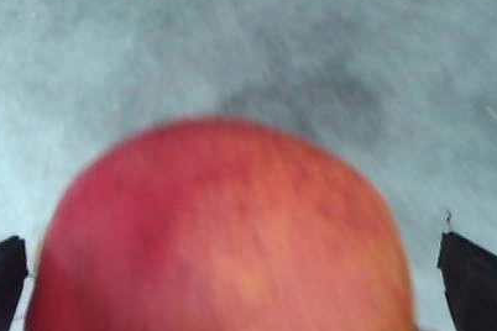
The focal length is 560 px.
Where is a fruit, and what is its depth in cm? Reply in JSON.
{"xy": [224, 276], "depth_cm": 8.8}
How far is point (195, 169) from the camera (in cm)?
9.9
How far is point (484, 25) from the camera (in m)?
0.127
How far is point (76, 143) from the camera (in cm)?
15.4
